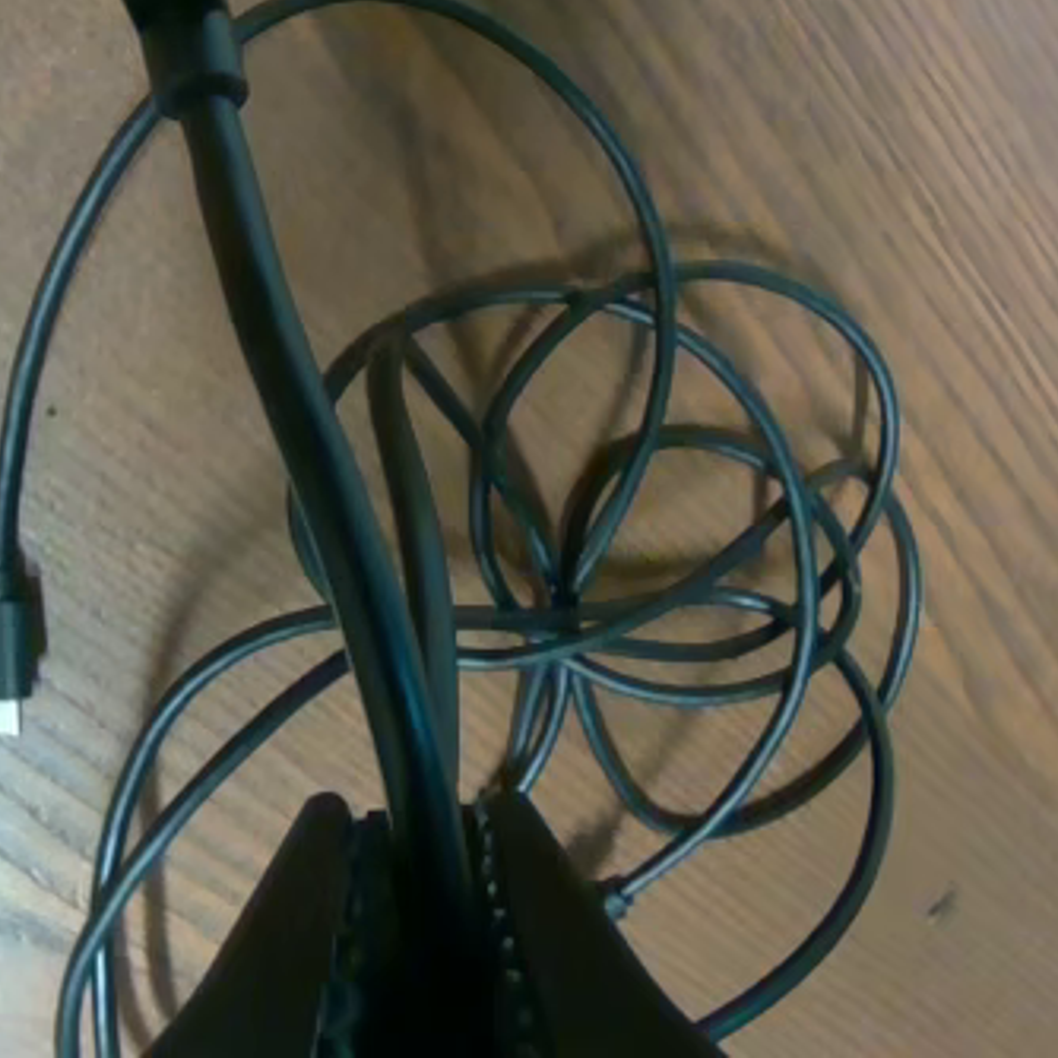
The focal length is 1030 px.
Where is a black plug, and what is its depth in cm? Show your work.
Pixel: (7, 619)
Edge pixels: (6, 568), (6, 733)
Size in pixels = 733 - 568 = 165 px
Actual size ≈ 3.5 cm
Depth = focal length · actual size / size in pixels = 1030 · 3.5 / 165 = 21.8 cm
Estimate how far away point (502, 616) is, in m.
0.242
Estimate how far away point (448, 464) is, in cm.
23.9
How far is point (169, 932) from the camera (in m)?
0.232
